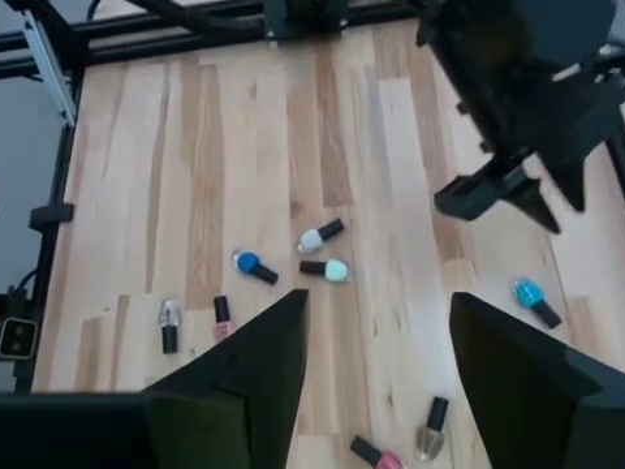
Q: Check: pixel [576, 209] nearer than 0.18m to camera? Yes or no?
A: no
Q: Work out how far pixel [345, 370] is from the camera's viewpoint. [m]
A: Along the camera's viewing axis, pixel [345, 370] is 0.46m out.
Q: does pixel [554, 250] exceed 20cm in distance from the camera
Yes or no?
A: yes
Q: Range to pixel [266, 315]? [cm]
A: Pixel [266, 315] has a depth from the camera of 9cm.
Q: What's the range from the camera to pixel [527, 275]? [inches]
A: Relative to the camera, pixel [527, 275] sits at a depth of 18in.
